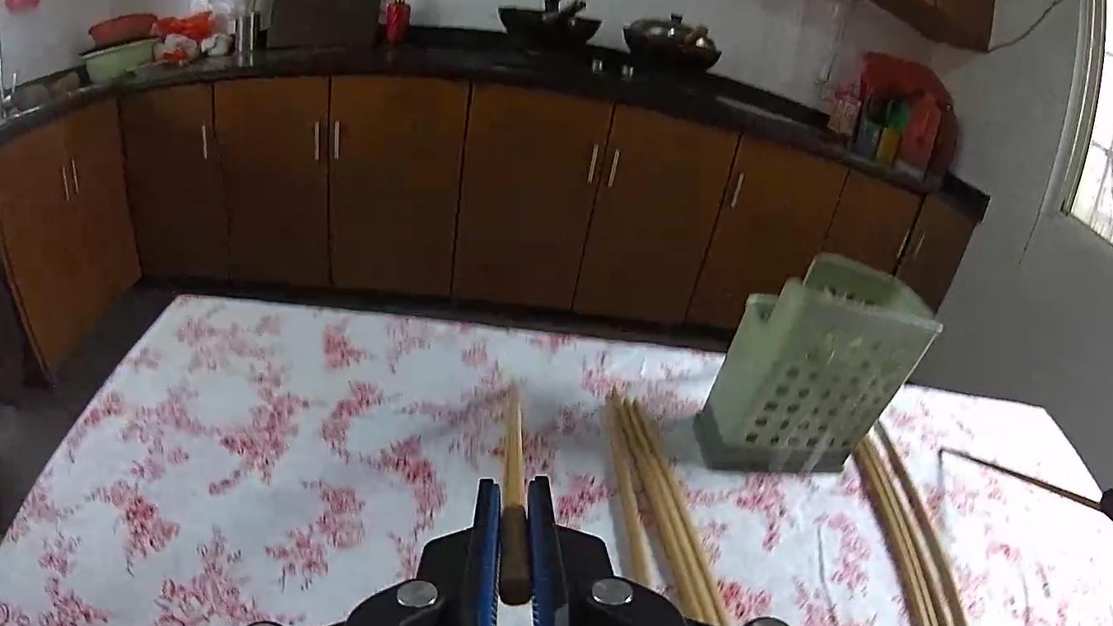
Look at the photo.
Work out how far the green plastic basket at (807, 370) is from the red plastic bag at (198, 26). 211.8 cm.
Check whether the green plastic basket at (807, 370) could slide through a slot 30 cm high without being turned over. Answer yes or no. Yes.
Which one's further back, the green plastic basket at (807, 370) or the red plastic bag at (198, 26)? The red plastic bag.
